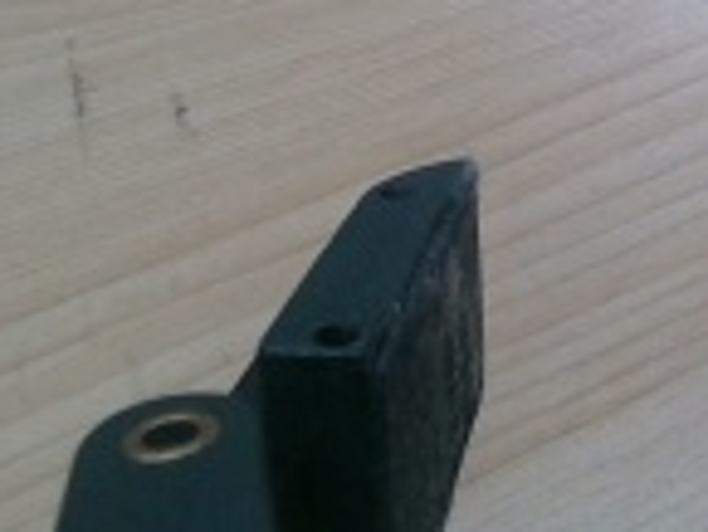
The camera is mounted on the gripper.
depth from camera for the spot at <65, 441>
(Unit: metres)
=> 0.207 m
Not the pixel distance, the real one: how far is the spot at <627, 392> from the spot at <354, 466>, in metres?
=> 0.121 m
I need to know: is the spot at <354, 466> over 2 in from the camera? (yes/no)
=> Yes
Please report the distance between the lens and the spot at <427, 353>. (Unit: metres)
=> 0.083 m
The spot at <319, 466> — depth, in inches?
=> 3.0 in
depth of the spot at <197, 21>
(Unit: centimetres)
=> 27.6 cm
